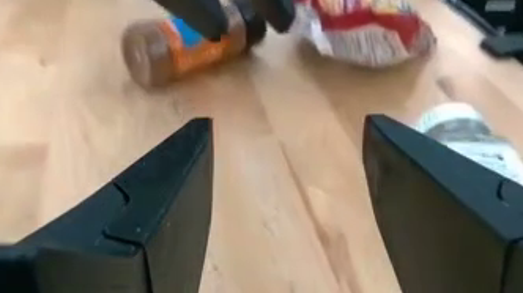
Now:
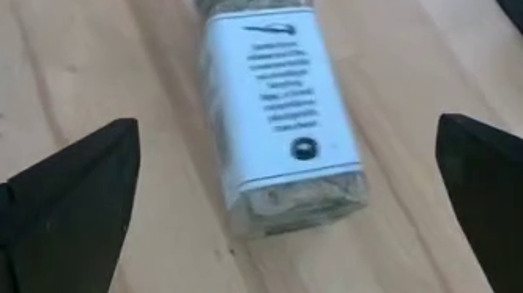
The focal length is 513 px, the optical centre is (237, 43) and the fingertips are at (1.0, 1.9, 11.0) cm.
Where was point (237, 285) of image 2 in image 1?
out of view
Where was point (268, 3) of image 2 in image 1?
[476, 141]
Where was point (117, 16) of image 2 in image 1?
[351, 161]
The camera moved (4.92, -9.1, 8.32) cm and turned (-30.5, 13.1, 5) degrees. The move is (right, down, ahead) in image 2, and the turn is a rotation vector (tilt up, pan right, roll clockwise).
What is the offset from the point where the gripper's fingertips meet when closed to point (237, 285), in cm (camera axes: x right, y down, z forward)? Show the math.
In image 1: out of view, so can't triangulate
Depth by eye ≈ 18.1 cm
Right of the camera = (x − centre x) × depth / focal length = (237 − 237) × 18.1 / 513 = 0.0 cm
Down from the camera = (y − centre y) × depth / focal length = (285 − 43) × 18.1 / 513 = 8.5 cm
Offset = (right, down, depth) − fingertips = (0.0, 8.5, 18.1) − (1.0, 1.9, 11.0) = (-1.0, 6.6, 7.1) cm
Between the fingers? no
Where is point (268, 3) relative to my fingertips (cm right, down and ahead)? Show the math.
In image 1: (476, 141)
Lens distortion: small
With the camera's turn undone = (476, 141) rotated by (30.5, -13.1, -5) degrees = (346, -155)
Disparity in y = -155 − 3 = -158 px
Pixels from centre = -155 − 43 = -198 px
Depth = (focal length × move down − pixels from centre × move ahead) / disparity = (513 × (-9.1) − (-198) × 8.32) / (-158) = (-4668.3 − (-1647.36)) / (-158) = -3020.94 / (-158) = 19.1 cm
Right of the camera = (x − centre x) × depth / focal length = (268 − 237) × 19.1 / 513 = 1.2 cm
Down from the camera = (y − centre y) × depth / focal length = (3 − 43) × 19.1 / 513 = -1.5 cm
Offset = (right, down, depth) − fingertips = (1.2, -1.5, 19.1) − (1.0, 1.9, 11.0) = (0.2, -3.4, 8.1) cm
Between the fingers? no
